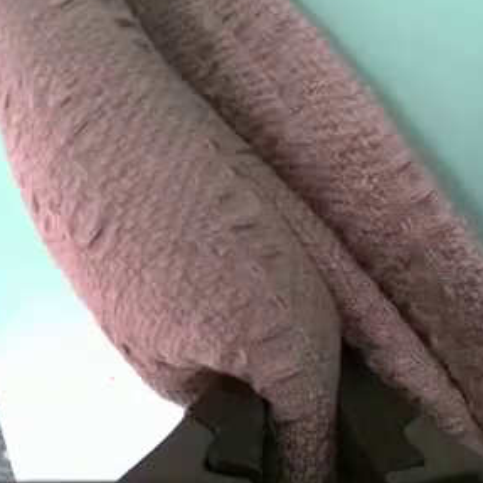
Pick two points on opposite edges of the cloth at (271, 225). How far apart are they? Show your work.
Real size ≈ 6.6 cm
Edges: (111, 338), (399, 136)
Size in pixels = sqrt((399 - 111)^2 + (338 - 136)^2) = 352 px
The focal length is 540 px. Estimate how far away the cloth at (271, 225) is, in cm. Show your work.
Depth = focal length * real size / size in pixels = 540 * 6.6 / 352 = 10.1 cm
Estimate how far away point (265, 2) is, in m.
0.106
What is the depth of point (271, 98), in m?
0.109
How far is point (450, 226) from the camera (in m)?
0.094
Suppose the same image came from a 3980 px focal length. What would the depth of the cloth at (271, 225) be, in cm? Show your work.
Depth = focal length * real size / size in pixels = 3980 * 6.6 / 352 = 74.6 cm
